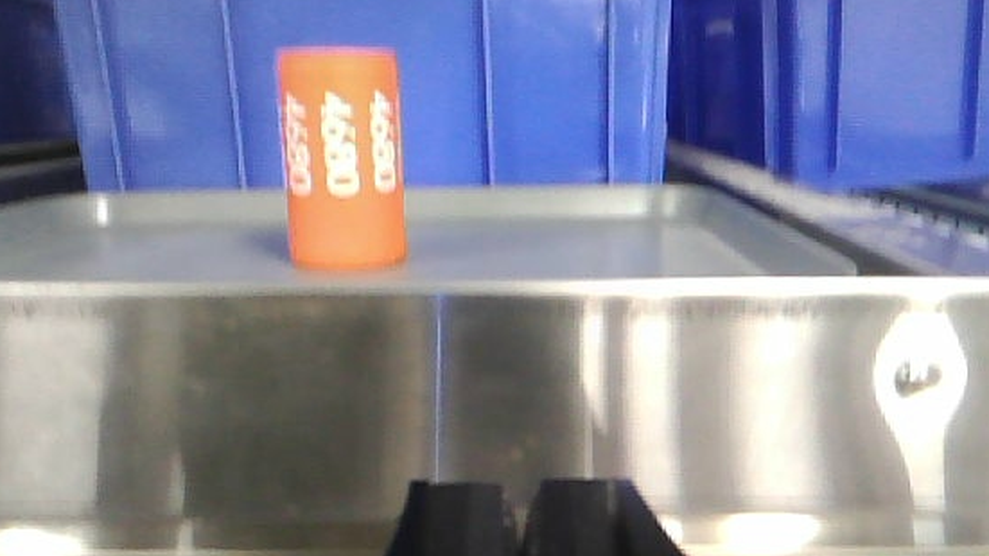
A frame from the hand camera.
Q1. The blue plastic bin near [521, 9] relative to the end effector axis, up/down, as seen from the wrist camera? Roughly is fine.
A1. 4 cm up

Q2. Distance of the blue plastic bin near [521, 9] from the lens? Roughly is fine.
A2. around 47 cm

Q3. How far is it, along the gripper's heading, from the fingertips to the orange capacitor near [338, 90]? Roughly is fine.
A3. around 23 cm

